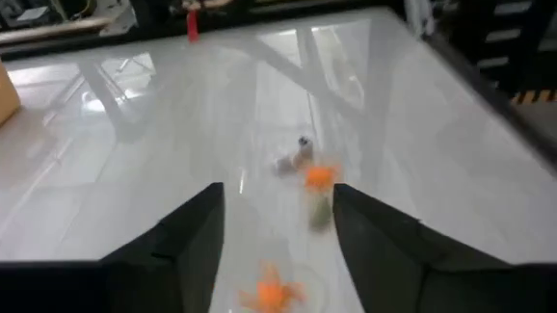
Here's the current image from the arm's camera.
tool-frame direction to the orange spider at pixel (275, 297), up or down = down
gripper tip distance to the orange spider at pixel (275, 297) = 0.083 m
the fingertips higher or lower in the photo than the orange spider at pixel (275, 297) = higher
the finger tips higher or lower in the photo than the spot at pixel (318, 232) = higher
